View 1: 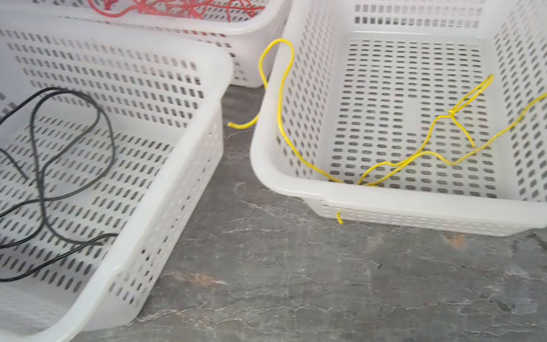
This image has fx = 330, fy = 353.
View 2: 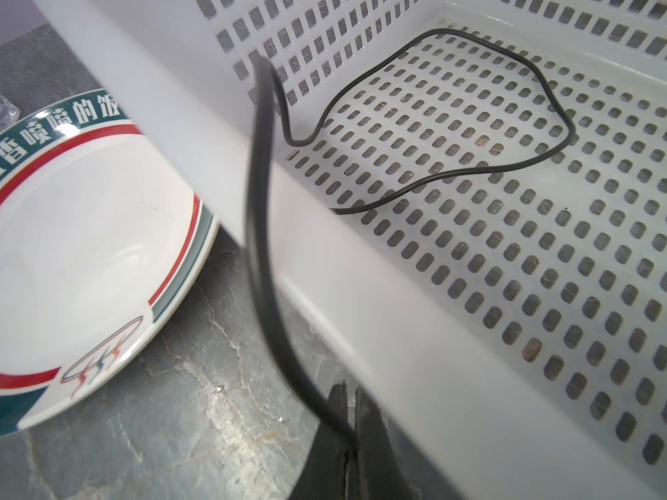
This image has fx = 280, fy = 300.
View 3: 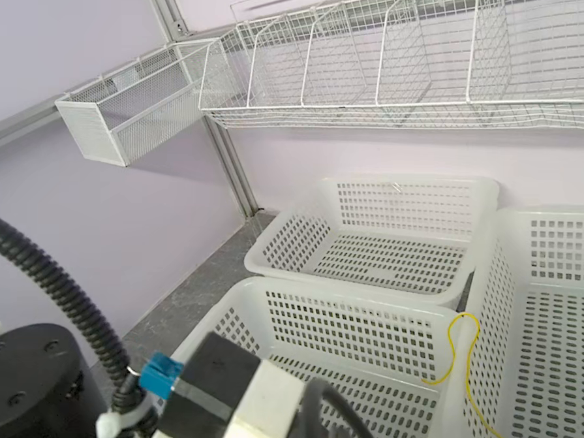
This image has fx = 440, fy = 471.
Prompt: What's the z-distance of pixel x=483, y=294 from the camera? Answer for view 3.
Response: 49.3 centimetres

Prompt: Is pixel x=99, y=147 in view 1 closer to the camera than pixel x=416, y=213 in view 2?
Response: no

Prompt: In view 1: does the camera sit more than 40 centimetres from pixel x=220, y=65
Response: no

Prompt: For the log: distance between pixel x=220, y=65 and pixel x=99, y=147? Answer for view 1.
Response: 19.9 centimetres

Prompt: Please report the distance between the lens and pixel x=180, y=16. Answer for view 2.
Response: 12.5 centimetres

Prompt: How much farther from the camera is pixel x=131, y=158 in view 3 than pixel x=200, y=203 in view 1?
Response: 34.5 centimetres

